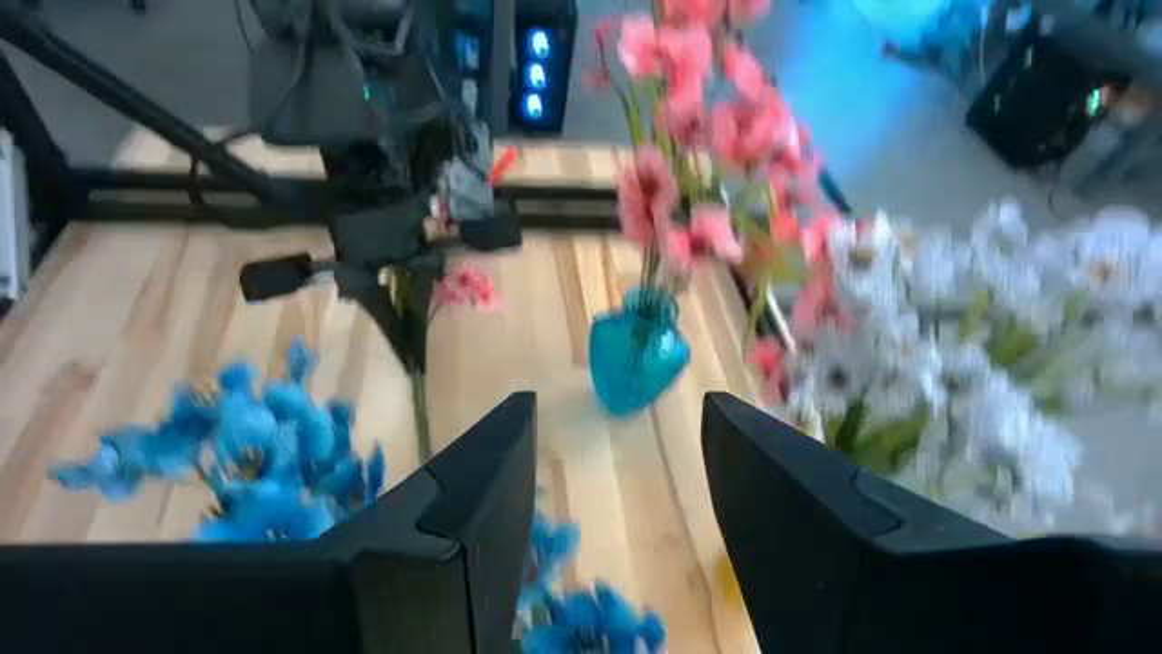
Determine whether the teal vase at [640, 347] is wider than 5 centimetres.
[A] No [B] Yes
[B]
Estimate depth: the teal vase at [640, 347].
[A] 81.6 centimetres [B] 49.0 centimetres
[B]
